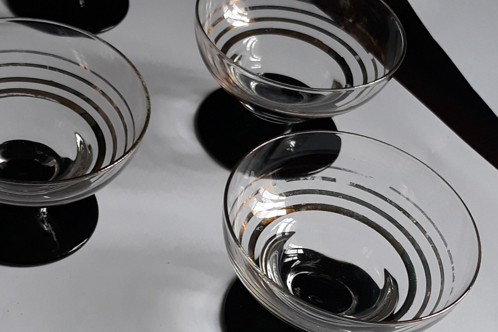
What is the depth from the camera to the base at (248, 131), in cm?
43.2
